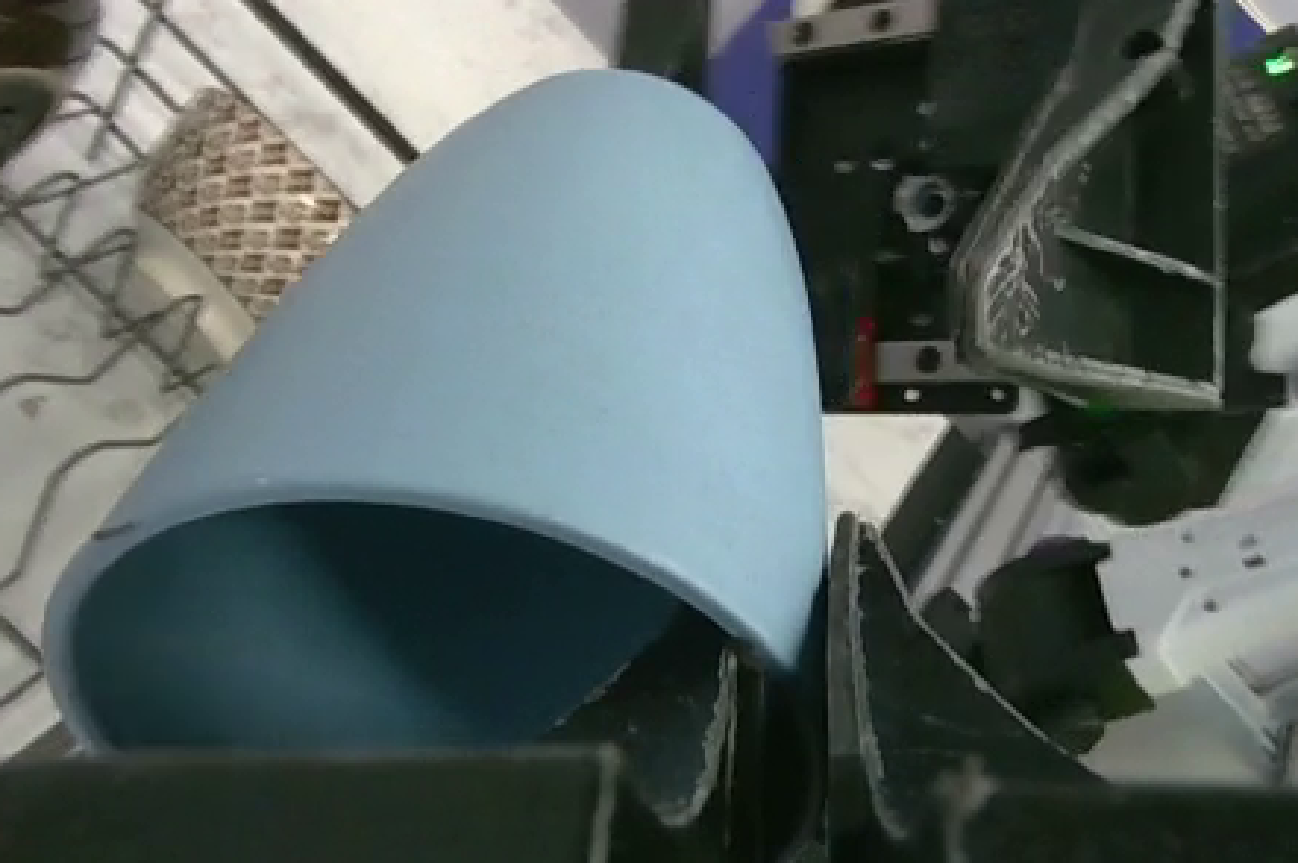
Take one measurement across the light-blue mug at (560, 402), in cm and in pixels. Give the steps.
Real size ≈ 8.0 cm
Endpoints: (102, 532), (808, 333)
Size in pixels = sqrt((808 - 102)^2 + (532 - 333)^2) = 734 px
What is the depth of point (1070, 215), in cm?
18.7
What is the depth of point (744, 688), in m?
0.10
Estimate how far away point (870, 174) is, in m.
0.26
